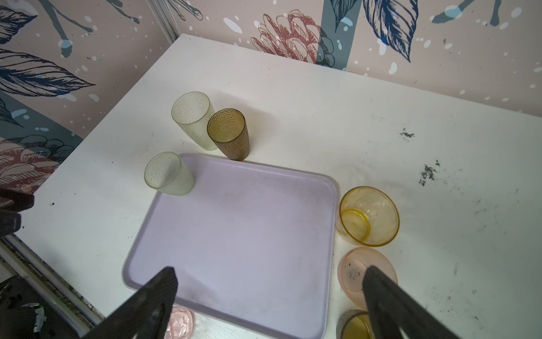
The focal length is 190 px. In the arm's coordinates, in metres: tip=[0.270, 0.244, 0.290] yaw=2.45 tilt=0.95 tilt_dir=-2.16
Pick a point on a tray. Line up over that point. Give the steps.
Tray: pixel (243, 237)
Spot straight below the gripper: (290, 272)
Error right in the picture ≈ -0.088 m
Error up in the picture ≈ 0.058 m
Picture right, in the arm's axes = (cos(yaw), sin(yaw)) = (cos(2.45), sin(2.45)) = (-0.770, 0.638)
Picture up, in the arm's axes = (-sin(yaw), cos(yaw)) = (-0.638, -0.770)
Move = error right · picture right + error up · picture up = -0.088 · (-0.770, 0.638) + 0.058 · (-0.638, -0.770) = (0.031, -0.101) m
Goal = tip + move = (0.270, 0.244) + (0.031, -0.101) = (0.301, 0.143) m
Length of the move = √(0.031² + (-0.101)²) = 0.106 m
Already lined up (within 0.02 m)? 0.106 ≥ 0.02, so no
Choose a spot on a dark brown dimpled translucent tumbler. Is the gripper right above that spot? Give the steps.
Dark brown dimpled translucent tumbler: pixel (226, 126)
Spot straight below the gripper: (290, 272)
Error right in the picture ≈ -0.124 m
Error up in the picture ≈ 0.270 m
Picture right, in the arm's axes = (cos(yaw), sin(yaw)) = (cos(2.45), sin(2.45)) = (-0.770, 0.638)
Picture up, in the arm's axes = (-sin(yaw), cos(yaw)) = (-0.638, -0.770)
Move = error right · picture right + error up · picture up = -0.124 · (-0.770, 0.638) + 0.270 · (-0.638, -0.770) = (-0.077, -0.287) m
Goal = tip + move = (0.270, 0.244) + (-0.077, -0.287) = (0.193, -0.043) m
Length of the move = √((-0.077)² + (-0.287)²) = 0.297 m
Lined up (within 0.02 m)? 0.297 ≥ 0.02, so no
